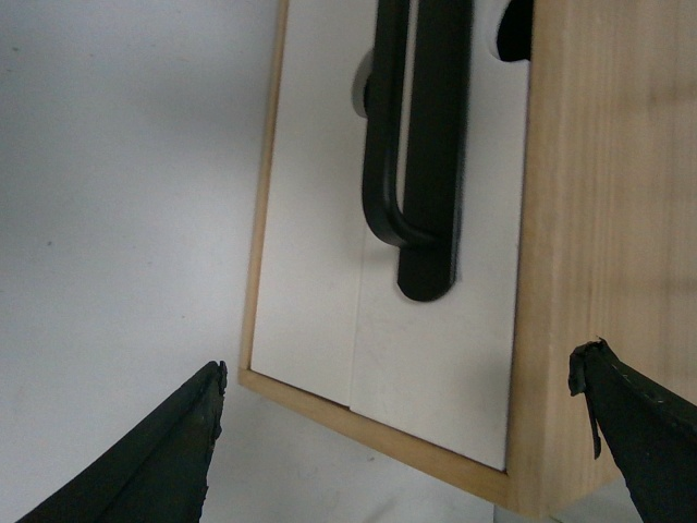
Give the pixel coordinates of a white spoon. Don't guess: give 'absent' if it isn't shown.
absent
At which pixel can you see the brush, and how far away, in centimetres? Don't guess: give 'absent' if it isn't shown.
absent
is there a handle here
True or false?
True
